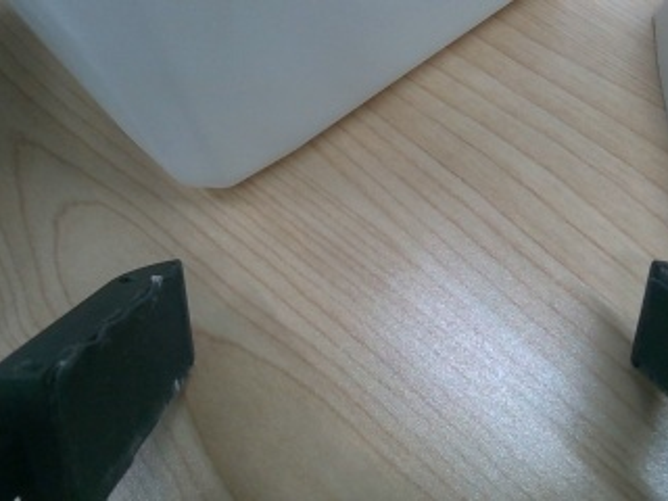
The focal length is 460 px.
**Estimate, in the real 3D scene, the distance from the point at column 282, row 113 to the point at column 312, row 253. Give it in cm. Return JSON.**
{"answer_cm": 3.3}

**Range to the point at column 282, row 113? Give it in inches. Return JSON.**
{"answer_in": 3.7}

